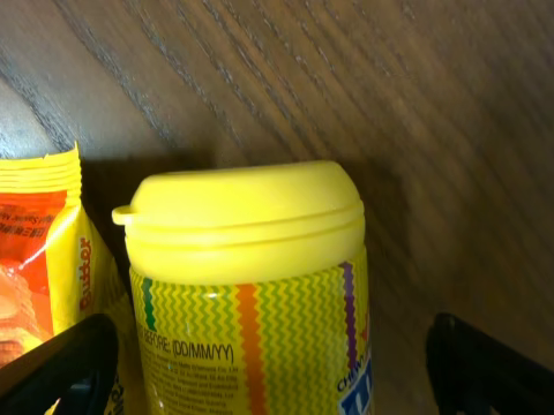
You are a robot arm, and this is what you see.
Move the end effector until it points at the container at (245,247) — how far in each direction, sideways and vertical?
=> 0.4 centimeters to the left, 3.6 centimeters up
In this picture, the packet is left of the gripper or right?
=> Left
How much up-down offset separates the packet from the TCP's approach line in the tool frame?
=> 2.4 centimeters up
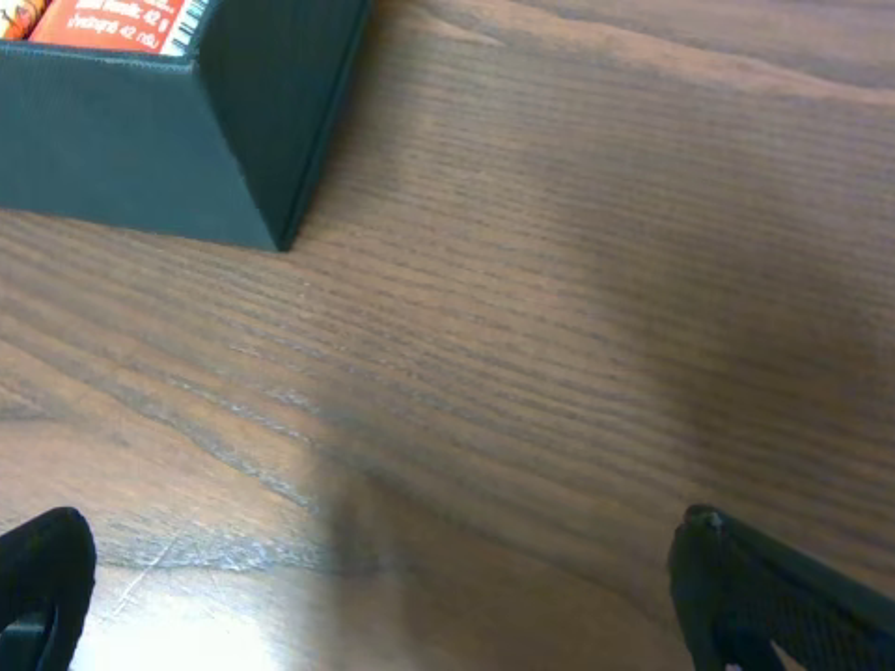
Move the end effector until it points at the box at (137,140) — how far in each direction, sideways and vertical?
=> 6.1 centimeters to the left, 5.2 centimeters up
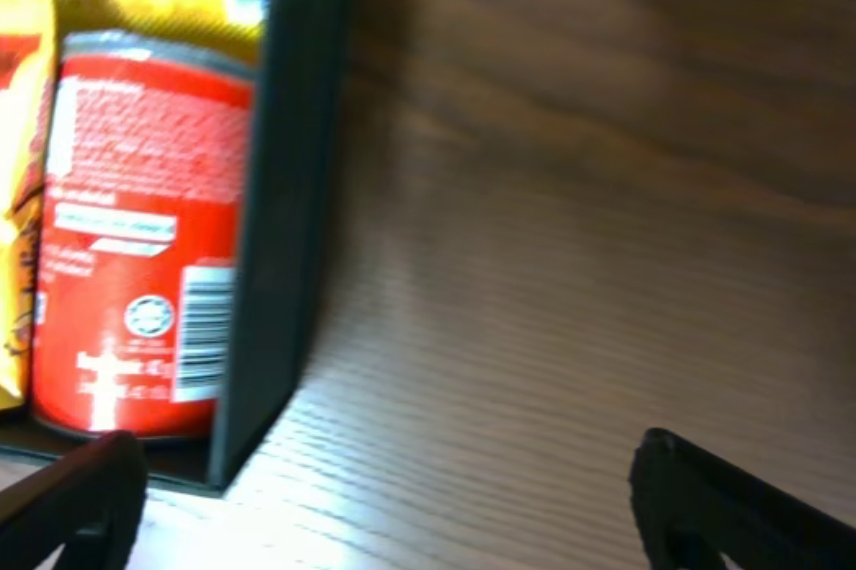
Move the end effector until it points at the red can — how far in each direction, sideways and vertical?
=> 5.7 centimeters to the left, 4.7 centimeters up
